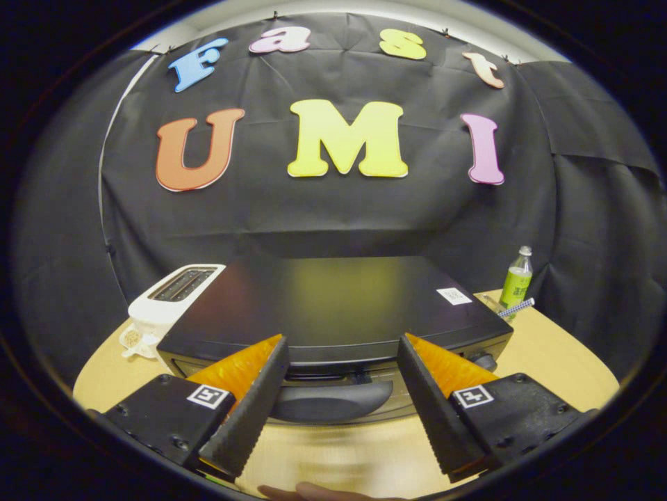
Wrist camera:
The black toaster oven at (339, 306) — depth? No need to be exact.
It's 219mm away.
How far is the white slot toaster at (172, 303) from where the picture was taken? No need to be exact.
Roughly 264mm.
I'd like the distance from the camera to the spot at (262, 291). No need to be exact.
The camera is 249mm from the spot at (262, 291).
